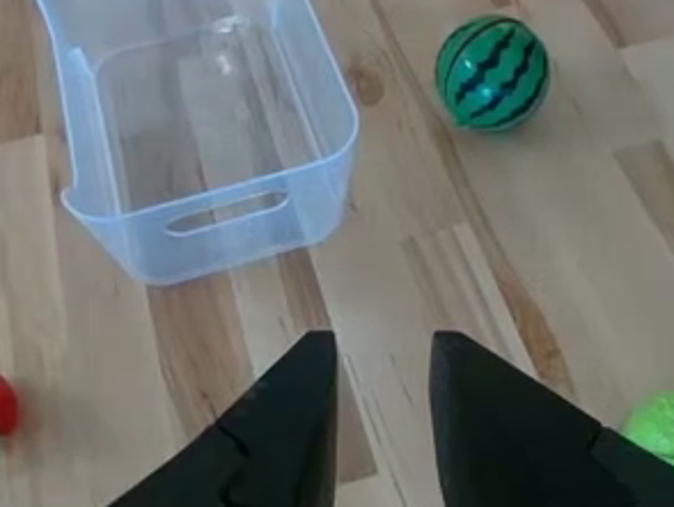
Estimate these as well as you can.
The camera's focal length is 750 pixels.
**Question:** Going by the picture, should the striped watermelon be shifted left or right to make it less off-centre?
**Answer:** left

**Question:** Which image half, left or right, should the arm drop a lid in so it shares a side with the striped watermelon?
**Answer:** right

